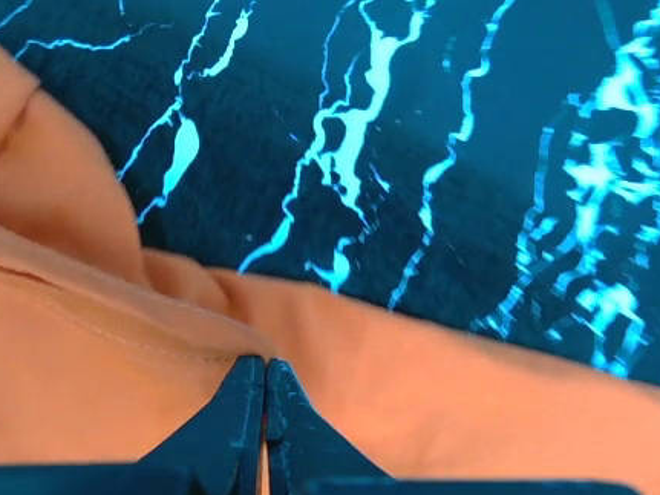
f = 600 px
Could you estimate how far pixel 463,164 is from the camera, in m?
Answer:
About 0.233 meters from the camera.
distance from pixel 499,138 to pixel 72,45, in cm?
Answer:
I'd say 15.7 centimeters.
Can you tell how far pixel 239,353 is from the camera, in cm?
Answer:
Approximately 17.0 centimeters.
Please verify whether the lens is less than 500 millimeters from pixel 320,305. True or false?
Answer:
true
